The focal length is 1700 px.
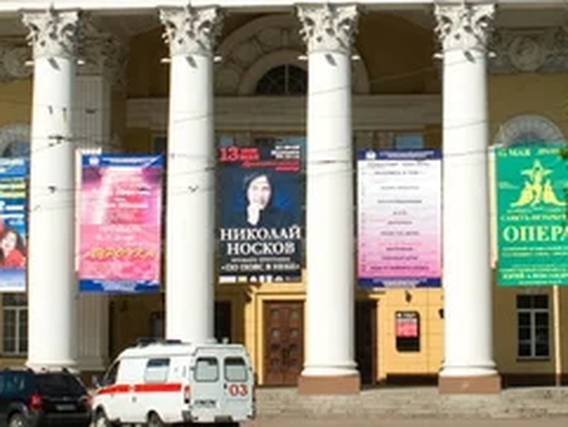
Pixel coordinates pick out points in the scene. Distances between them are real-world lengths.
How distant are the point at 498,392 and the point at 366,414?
3702 millimetres

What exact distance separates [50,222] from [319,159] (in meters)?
8.16

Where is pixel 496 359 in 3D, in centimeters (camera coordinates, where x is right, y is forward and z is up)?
(664, 5343, -457)

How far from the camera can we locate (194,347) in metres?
37.1

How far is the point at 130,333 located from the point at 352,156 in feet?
35.5

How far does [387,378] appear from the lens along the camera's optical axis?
55.6m

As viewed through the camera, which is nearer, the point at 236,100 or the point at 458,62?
the point at 458,62

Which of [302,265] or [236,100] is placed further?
[236,100]

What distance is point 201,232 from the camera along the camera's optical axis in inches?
1921

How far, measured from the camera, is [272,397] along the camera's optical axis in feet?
160

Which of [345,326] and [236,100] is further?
[236,100]

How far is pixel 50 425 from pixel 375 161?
13320 millimetres

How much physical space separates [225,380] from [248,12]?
19.2 metres

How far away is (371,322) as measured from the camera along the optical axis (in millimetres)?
56234

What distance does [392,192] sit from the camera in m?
46.3

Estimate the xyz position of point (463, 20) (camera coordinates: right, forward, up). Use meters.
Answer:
(5.13, 48.60, 5.54)

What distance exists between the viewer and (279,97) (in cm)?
5712

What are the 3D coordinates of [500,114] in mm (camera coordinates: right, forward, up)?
(6824, 53452, 3113)

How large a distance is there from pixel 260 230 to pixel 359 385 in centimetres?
528

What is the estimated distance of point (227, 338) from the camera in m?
57.0

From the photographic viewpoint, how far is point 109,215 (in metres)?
47.9
